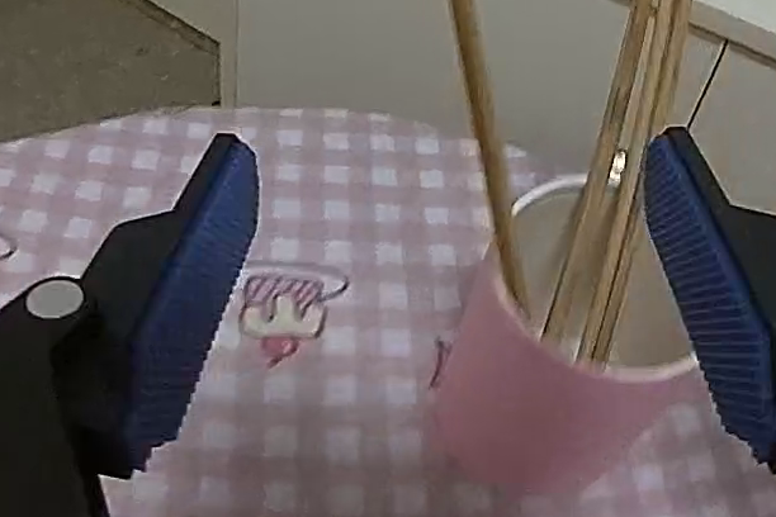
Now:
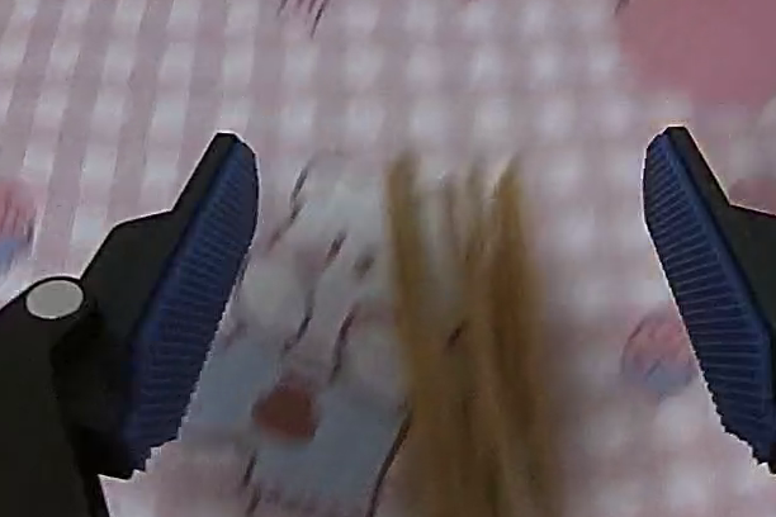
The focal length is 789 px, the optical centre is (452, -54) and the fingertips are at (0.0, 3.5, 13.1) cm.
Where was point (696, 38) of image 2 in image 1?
[496, 445]
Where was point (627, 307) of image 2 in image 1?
out of view
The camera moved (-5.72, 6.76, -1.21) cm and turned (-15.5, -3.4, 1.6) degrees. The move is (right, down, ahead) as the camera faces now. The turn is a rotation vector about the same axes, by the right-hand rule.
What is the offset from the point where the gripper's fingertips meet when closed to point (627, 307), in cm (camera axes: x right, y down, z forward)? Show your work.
In image 1: out of view, so can't triangulate
Depth: about 23.8 cm
Right of the camera: about 5.8 cm
Down from the camera: about 12.0 cm
Offset = (right, down, depth) - fingertips = (5.8, 12.0, 23.8) - (0.0, 3.5, 13.1) = (5.8, 8.5, 10.7) cm
Between the fingers? no
